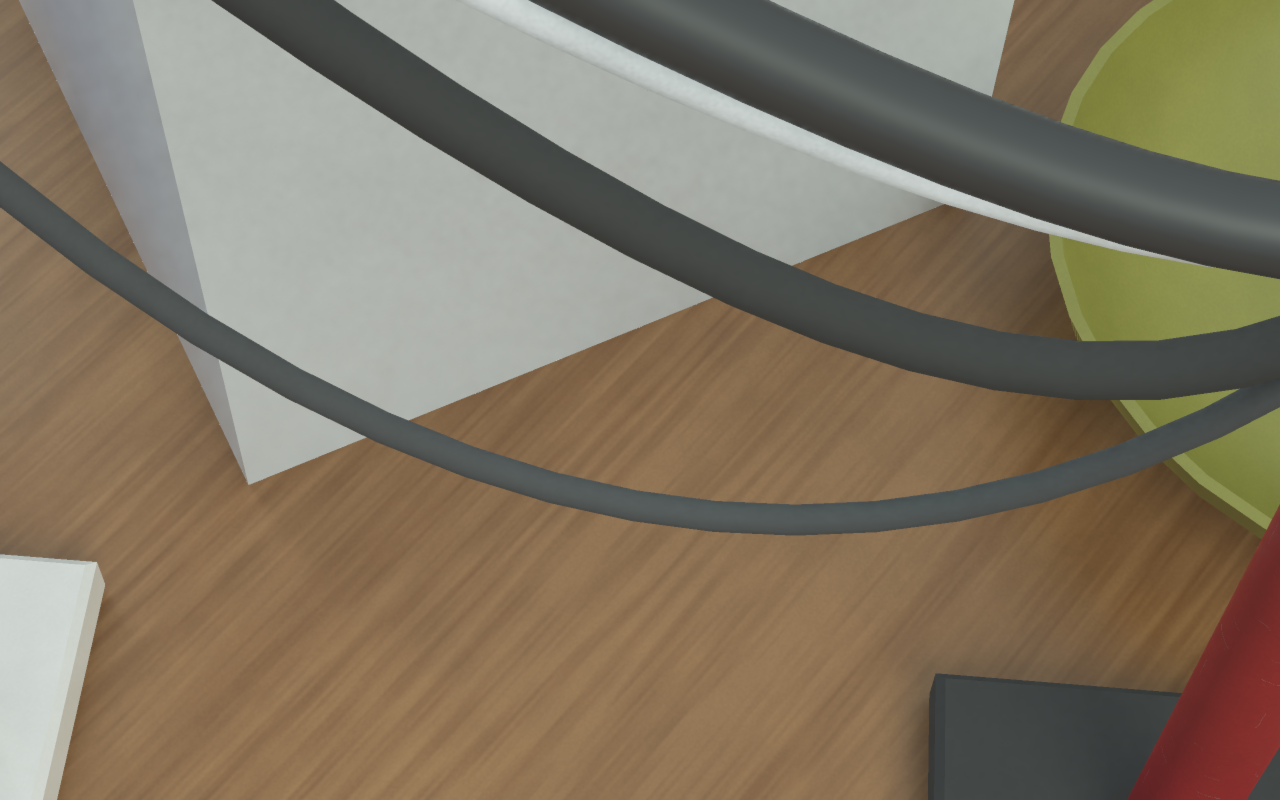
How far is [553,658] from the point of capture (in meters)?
0.535

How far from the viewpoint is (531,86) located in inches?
19.12

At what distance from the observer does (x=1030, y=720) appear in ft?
1.685

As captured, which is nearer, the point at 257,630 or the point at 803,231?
the point at 257,630

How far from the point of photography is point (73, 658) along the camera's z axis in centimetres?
51.8

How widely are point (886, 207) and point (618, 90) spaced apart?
11.6 cm

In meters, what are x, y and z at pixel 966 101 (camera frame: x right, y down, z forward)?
(0.042, -0.038, 0.301)

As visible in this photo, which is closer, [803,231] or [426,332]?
[426,332]

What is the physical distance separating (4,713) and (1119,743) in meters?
0.243

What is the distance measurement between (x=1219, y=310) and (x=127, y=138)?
10.62 inches

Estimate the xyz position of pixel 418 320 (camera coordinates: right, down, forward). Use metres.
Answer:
(-0.051, -0.018, 0.535)

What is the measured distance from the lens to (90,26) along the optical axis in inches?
19.42

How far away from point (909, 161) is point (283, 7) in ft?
0.268

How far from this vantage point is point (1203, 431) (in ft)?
1.177

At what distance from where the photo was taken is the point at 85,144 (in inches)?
24.04

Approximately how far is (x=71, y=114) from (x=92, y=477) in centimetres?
11.2

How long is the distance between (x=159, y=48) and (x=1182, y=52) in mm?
284

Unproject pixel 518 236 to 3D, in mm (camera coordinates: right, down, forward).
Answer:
(-27, -37, 527)

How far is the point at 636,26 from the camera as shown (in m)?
0.284

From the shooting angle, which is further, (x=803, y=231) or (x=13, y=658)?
(x=803, y=231)

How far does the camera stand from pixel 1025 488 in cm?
37.9
